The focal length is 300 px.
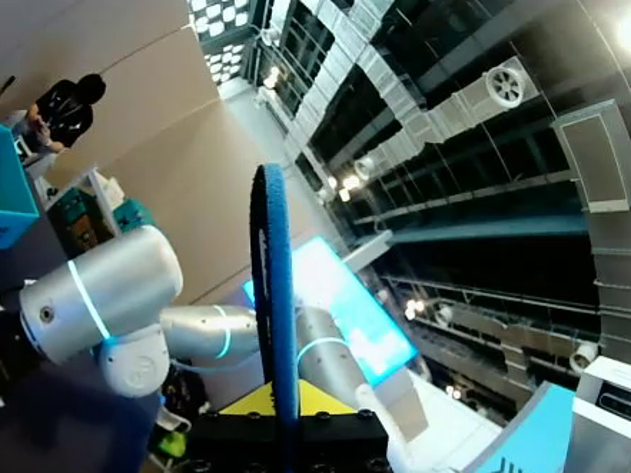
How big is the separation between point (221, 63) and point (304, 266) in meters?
7.448

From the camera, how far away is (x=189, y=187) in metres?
2.261

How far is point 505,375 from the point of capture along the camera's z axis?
599.5cm

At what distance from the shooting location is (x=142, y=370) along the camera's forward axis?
0.251 m

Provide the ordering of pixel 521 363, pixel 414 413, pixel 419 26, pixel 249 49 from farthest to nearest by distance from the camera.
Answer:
1. pixel 249 49
2. pixel 521 363
3. pixel 419 26
4. pixel 414 413

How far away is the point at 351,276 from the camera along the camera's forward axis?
1895mm

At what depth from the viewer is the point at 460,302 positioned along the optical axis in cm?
696.9

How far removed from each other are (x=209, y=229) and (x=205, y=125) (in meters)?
0.958

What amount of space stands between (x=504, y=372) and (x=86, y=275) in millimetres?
8472

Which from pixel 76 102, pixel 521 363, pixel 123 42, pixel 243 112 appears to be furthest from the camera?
pixel 243 112

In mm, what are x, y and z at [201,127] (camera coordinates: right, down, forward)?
(-970, -966, 2384)

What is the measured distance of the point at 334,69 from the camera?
5.386m

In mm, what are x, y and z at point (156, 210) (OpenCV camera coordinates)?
(-1253, -228, 2171)

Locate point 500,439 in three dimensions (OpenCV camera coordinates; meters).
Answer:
(1.347, 1.366, 1.474)

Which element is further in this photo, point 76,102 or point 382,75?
point 382,75

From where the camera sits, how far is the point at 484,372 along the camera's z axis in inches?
253.33

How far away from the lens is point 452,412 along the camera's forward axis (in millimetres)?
2648

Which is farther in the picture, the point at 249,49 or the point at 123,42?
the point at 249,49

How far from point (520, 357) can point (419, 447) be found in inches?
199.45

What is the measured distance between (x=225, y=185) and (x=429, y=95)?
429.4 cm

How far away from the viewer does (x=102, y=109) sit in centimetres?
181.2

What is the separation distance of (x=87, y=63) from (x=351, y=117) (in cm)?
604.3

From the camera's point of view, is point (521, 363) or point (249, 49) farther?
point (249, 49)
